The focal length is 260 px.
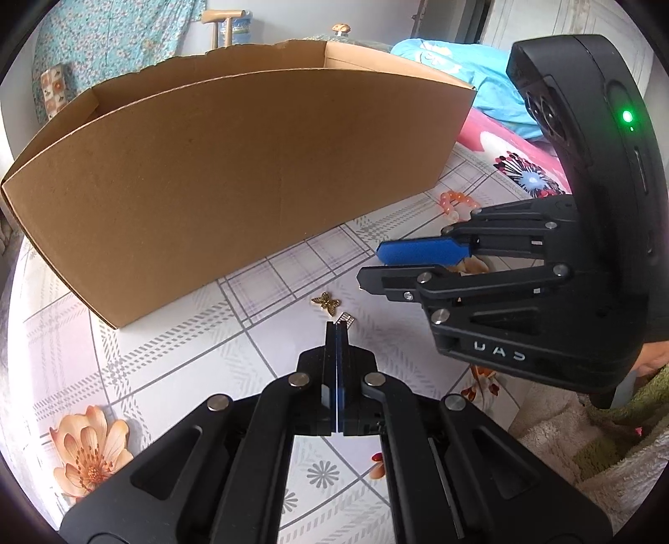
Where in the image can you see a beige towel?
(556, 435)

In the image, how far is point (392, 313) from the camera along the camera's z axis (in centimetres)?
15.2

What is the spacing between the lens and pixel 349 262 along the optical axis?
17.0 cm

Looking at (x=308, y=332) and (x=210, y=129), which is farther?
(x=308, y=332)

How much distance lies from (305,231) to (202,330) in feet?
0.297

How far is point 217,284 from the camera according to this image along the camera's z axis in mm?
145

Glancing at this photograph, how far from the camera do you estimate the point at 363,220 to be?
197mm

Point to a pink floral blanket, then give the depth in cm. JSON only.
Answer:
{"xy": [514, 163], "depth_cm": 28.8}

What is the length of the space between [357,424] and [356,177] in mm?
136

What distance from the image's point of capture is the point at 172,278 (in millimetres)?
119

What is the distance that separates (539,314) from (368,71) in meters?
0.121

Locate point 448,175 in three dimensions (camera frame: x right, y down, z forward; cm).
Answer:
(12.5, -10.1, 25.5)

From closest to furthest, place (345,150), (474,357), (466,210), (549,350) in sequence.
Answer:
(549,350), (474,357), (345,150), (466,210)

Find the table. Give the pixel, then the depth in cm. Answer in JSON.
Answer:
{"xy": [176, 368], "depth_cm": 11.0}

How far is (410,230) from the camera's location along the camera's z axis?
0.199 metres

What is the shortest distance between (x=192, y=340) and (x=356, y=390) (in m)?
0.097

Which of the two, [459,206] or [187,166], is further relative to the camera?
[459,206]

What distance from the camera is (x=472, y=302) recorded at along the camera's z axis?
9.0 centimetres

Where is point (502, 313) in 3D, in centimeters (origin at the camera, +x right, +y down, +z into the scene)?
(5.7, 1.6, 7.4)

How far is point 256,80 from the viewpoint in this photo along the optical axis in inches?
2.80
